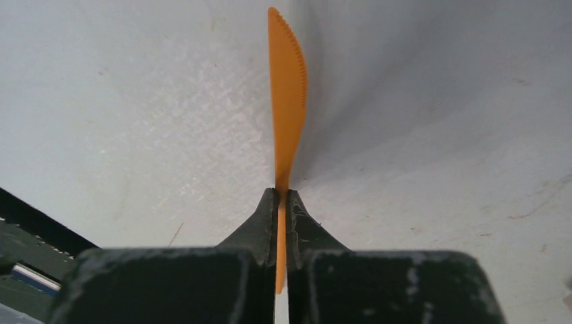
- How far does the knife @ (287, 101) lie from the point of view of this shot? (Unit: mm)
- 120mm
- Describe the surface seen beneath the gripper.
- a pale grey, slightly marked surface
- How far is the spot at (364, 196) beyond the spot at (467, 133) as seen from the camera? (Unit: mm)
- 26mm
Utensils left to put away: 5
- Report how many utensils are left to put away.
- There are 5 utensils left to put away.
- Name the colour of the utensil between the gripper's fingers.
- orange
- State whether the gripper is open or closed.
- closed on an object
